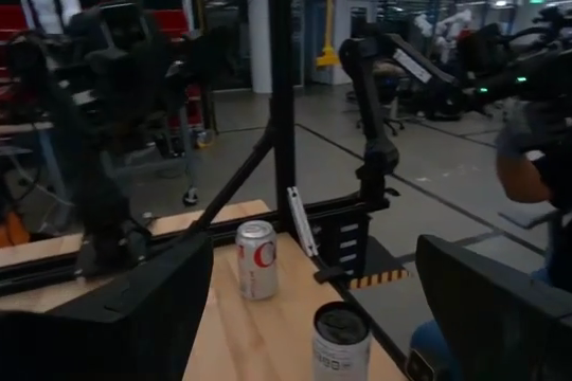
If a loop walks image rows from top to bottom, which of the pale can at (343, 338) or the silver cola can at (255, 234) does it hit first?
the silver cola can
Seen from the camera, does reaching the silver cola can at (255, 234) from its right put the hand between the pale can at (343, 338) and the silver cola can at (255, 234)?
yes
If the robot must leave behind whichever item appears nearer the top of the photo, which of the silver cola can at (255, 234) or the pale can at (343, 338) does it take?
the pale can
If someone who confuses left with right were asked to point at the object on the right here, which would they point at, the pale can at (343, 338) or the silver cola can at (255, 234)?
the silver cola can
